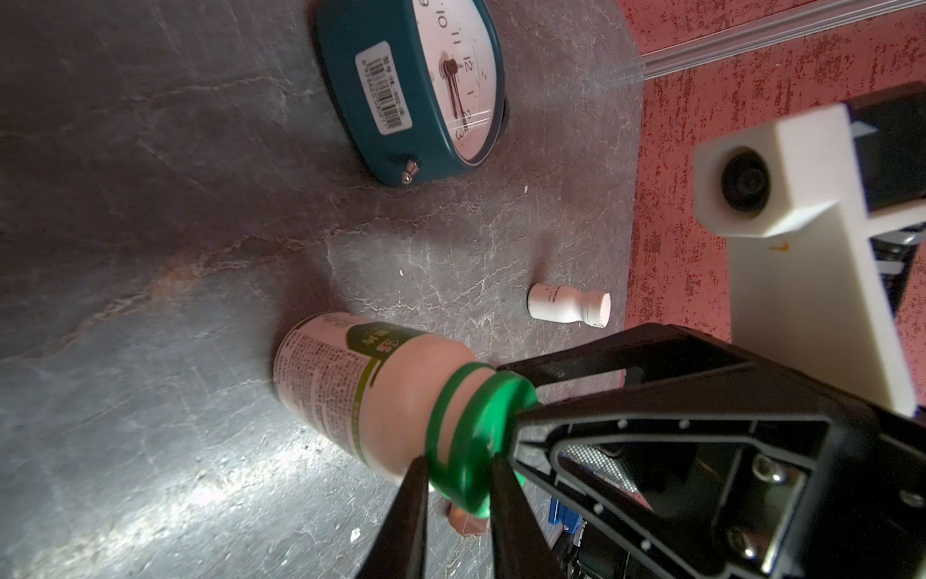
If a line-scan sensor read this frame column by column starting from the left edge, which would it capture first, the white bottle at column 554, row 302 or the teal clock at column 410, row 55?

the teal clock

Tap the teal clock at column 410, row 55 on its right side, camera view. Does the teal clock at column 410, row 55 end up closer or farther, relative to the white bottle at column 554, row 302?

farther

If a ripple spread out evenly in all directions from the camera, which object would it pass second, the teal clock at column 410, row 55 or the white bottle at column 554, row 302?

the white bottle

